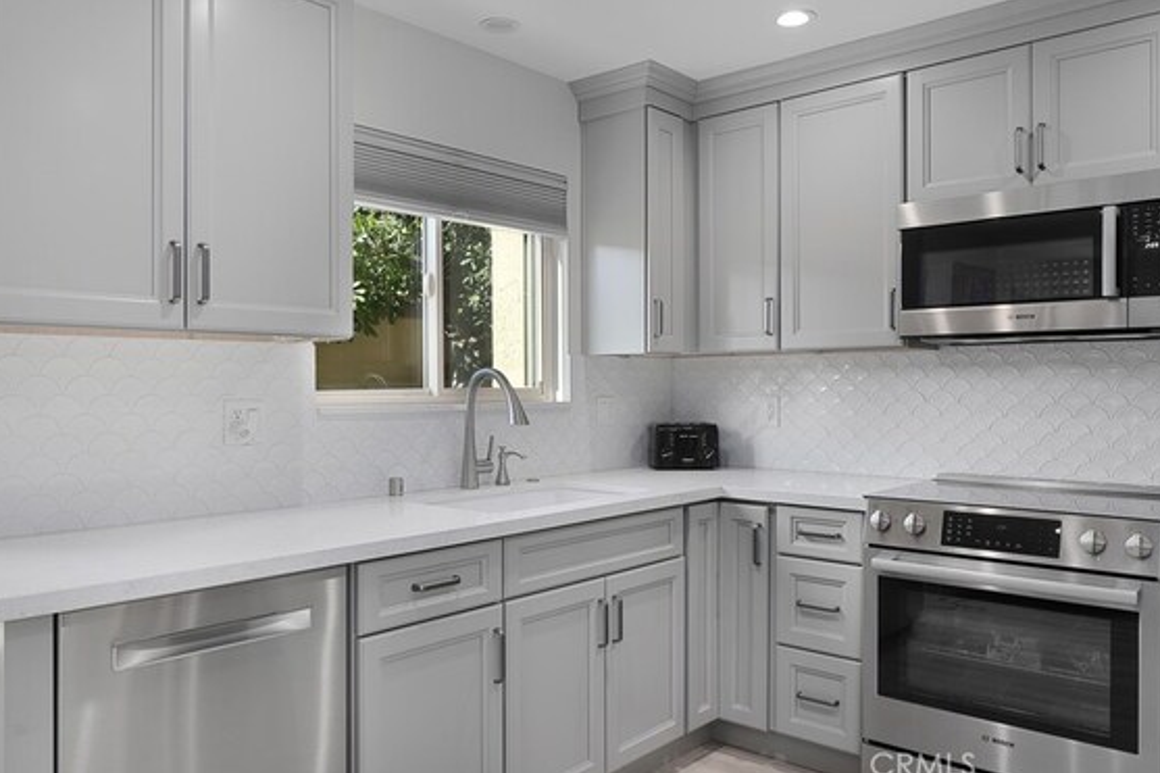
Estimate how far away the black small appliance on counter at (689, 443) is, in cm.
380.7
